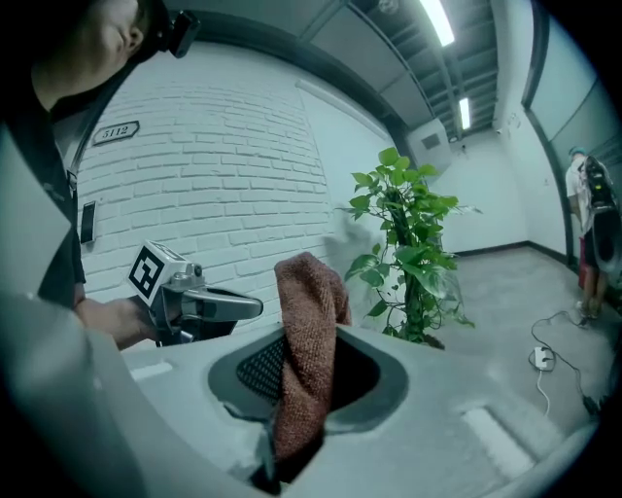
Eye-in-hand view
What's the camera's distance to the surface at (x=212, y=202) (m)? 0.515
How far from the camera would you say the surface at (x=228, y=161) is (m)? 0.566
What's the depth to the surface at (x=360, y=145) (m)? 1.318
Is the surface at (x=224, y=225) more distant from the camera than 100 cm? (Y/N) N
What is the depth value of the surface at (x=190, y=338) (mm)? 145
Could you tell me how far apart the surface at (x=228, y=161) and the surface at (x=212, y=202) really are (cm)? 22.3
